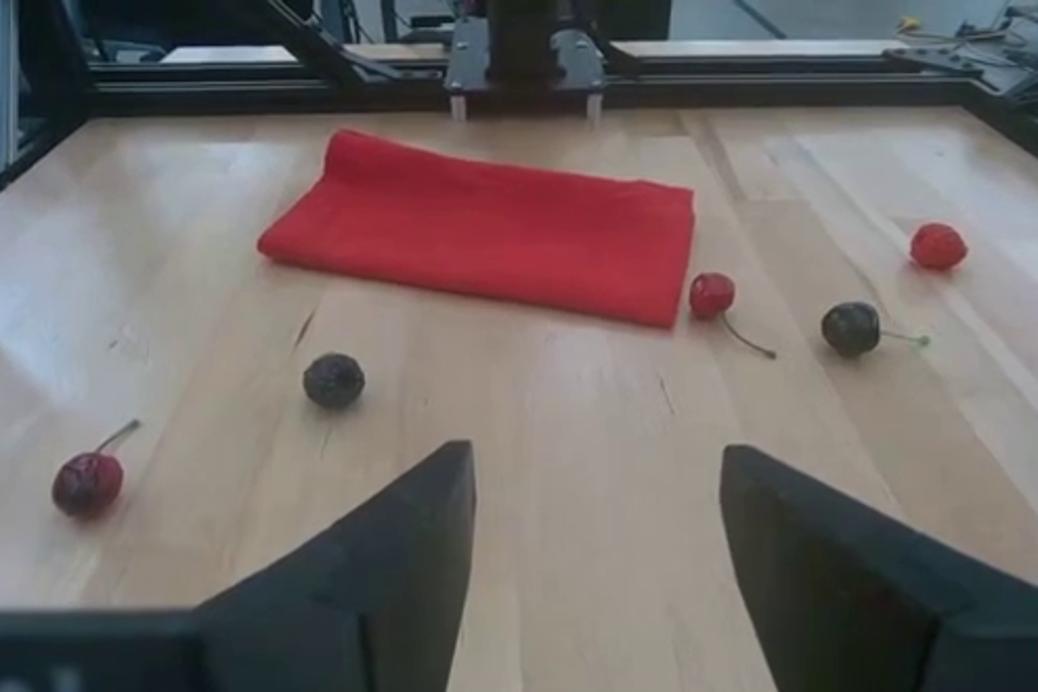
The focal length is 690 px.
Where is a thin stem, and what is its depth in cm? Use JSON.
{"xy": [739, 336], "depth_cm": 33.0}
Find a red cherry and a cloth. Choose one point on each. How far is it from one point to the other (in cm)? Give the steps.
Red cherry: pixel (940, 250), depth ≈ 36.9 cm
Cloth: pixel (422, 219), depth ≈ 39.3 cm
Difference across the image ≈ 28.6 cm
Depth difference = 39.3 − 36.9 = 2.4 cm
Total distance = √(difference across the image² + depth difference²) = √(28.6² + 2.4²) = 28.7 cm
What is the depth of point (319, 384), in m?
0.28
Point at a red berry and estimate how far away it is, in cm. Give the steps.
Position in the image: (87, 485)
Edges: (67, 463), (108, 504)
Apparent span = √((108 − 67)² + (504 − 463)²) = 58 px
True span ≈ 2.1 cm
Distance from the camera = focal length × true span ÷ apparent span = 690 × 2.1 ÷ 58 = 25.0 cm
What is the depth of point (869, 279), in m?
0.37
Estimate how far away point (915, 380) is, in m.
0.31
